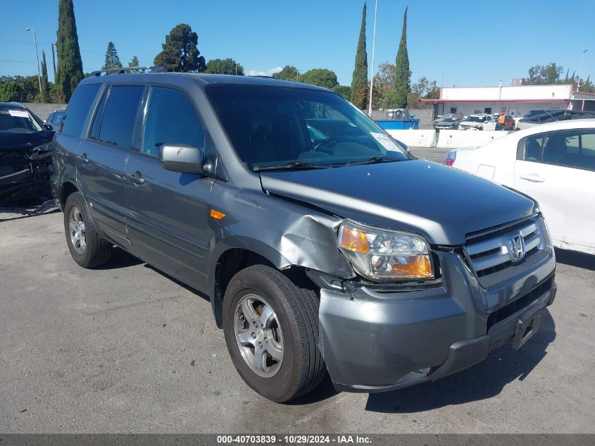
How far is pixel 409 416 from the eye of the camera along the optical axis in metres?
2.88

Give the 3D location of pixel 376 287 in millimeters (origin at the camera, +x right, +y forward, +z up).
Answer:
(393, 2424, -323)

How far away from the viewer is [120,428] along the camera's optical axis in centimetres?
275

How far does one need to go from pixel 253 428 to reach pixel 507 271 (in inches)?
66.2

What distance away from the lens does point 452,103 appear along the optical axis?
67.1 meters

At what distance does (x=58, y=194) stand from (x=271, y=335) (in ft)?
12.9

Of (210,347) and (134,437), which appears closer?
(134,437)

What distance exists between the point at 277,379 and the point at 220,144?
5.03 feet

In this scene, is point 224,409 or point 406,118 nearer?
point 224,409

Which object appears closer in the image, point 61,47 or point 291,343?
point 291,343

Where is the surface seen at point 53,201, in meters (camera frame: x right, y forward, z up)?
(-4.16, 8.29, 0.37)

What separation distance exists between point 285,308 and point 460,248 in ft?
3.19

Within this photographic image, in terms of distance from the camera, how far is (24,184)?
772 centimetres

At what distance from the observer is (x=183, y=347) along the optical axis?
366cm

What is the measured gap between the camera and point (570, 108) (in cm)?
5531

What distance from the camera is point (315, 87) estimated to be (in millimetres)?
4453

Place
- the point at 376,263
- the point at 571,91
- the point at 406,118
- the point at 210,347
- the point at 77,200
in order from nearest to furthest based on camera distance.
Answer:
the point at 376,263, the point at 210,347, the point at 77,200, the point at 406,118, the point at 571,91

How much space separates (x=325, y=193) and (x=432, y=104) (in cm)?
7071

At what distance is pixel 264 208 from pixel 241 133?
76cm

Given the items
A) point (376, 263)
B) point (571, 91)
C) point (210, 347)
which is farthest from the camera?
point (571, 91)

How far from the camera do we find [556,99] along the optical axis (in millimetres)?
57062

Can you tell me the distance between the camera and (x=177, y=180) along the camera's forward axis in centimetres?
349

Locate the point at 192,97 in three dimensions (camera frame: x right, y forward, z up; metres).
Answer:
(-0.76, 3.51, 0.90)
